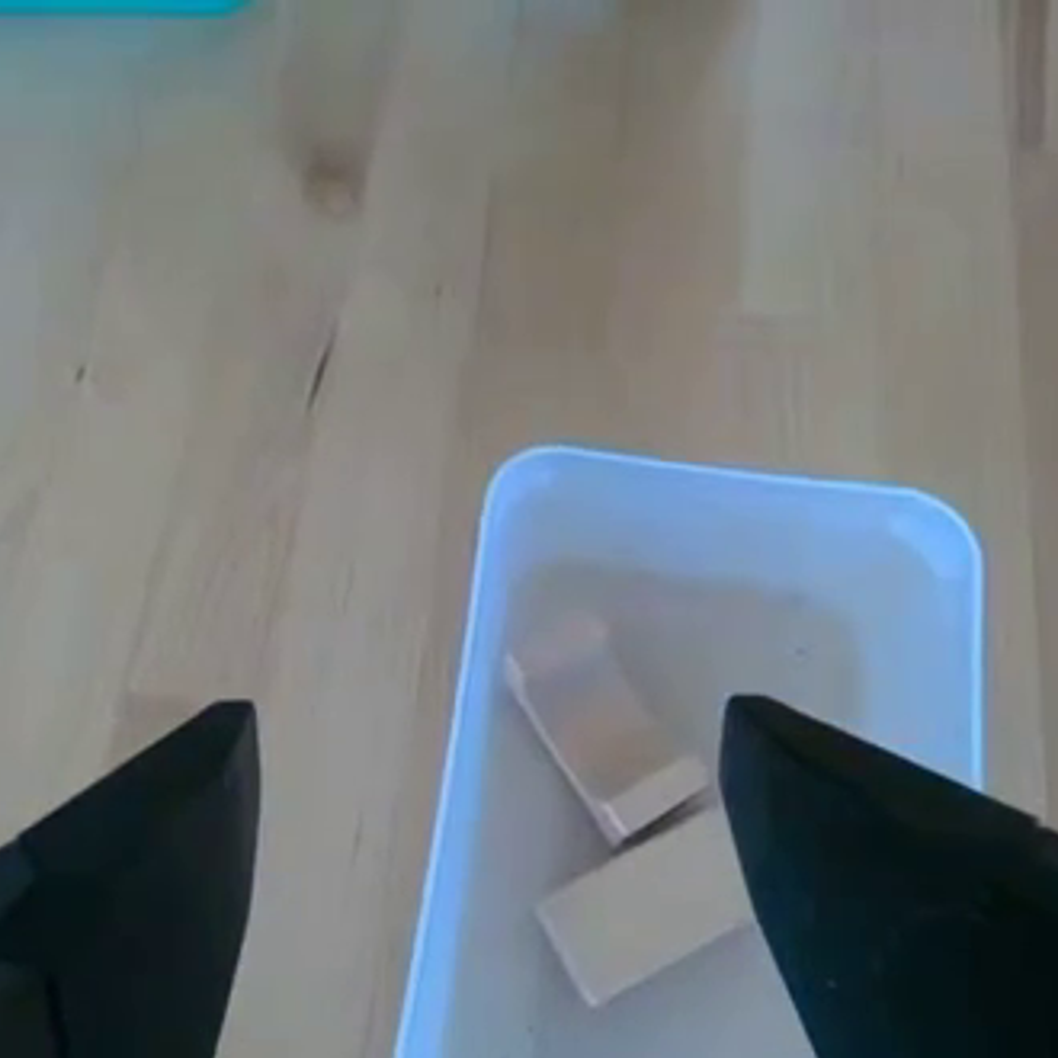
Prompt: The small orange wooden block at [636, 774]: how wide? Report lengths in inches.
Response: 1.3 inches

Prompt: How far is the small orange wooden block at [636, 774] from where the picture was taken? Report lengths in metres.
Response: 0.299 metres

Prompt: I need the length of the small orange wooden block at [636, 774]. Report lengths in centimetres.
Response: 6.6 centimetres

